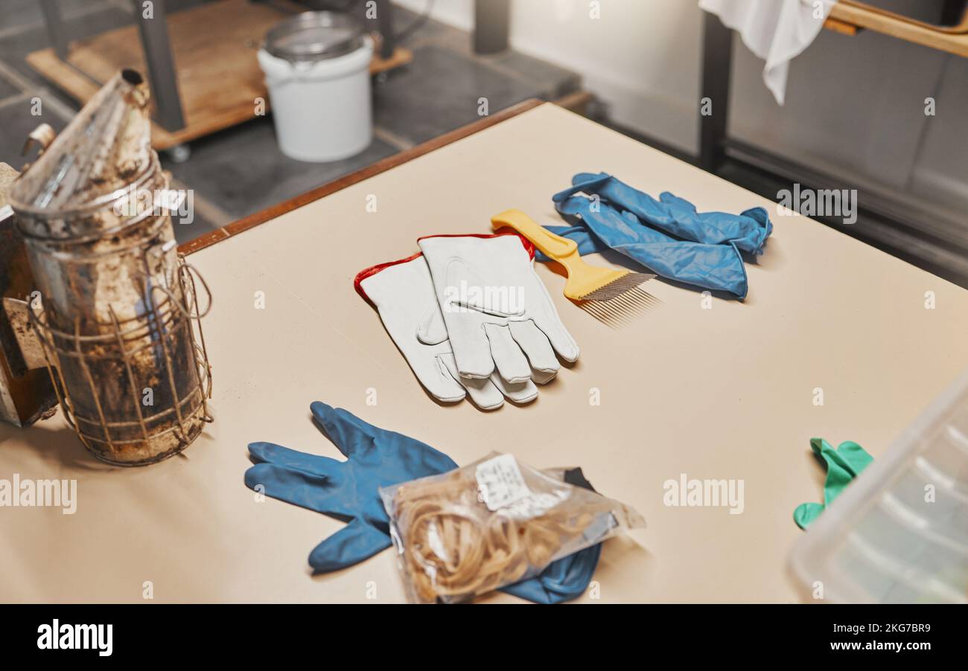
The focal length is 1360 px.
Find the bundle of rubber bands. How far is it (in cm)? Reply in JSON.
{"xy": [491, 526], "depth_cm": 92.9}
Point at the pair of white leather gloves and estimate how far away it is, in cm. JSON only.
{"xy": [470, 318], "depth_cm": 111.6}
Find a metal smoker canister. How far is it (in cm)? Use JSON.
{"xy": [112, 283], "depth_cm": 92.3}
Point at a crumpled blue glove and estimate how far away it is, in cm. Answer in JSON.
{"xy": [364, 497], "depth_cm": 98.6}
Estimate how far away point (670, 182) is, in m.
1.329
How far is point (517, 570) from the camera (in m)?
0.925
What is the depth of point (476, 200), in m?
1.303
